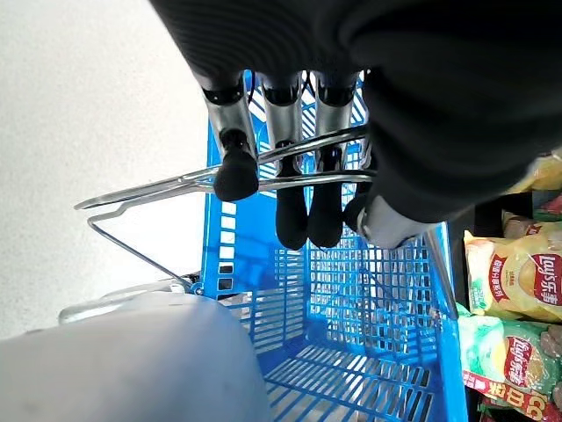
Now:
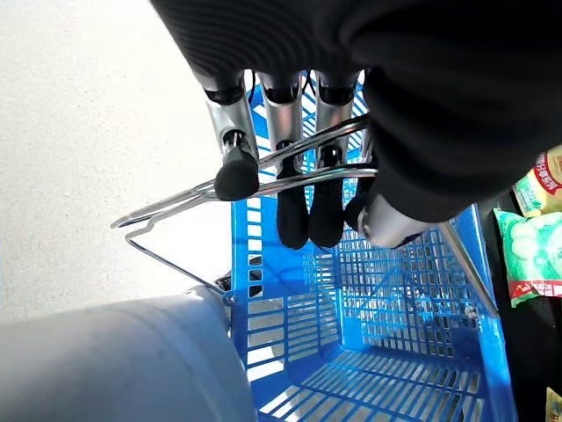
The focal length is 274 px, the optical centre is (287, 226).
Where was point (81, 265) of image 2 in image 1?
[56, 215]
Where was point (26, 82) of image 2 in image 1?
[73, 28]
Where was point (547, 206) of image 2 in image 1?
[491, 310]
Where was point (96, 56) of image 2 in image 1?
[147, 31]
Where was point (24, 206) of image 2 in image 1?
[23, 140]
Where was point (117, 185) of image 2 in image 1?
[121, 153]
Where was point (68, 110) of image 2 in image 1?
[102, 68]
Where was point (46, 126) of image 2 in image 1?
[75, 75]
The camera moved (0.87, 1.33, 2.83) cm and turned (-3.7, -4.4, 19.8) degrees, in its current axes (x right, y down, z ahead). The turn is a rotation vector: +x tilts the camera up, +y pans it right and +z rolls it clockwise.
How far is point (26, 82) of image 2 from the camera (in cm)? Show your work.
In image 1: (73, 28)
Lens distortion: small
With the camera's turn undone = (73, 28) rotated by (3.7, 4.4, -19.8) degrees = (43, 94)
Shift in x = 43 - 26 = 17 px
Pixels from centre = 43 - 287 = -244 px
Depth = (focal length * move right - pixels from centre * move ahead) / shift = (274 * 0.87 - (-244) * 2.83) / 17 = (238.38 - (-690.52)) / 17 = 928.9 / 17 = 54.6 cm
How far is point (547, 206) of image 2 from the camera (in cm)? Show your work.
In image 1: (491, 310)
Lens distortion: small
With the camera's turn undone = (491, 310) rotated by (3.7, 4.4, -19.8) degrees = (538, 215)
Shift in x = 538 - 547 = -9 px, too small to triangulate
Estimated depth ~ 45.9 cm
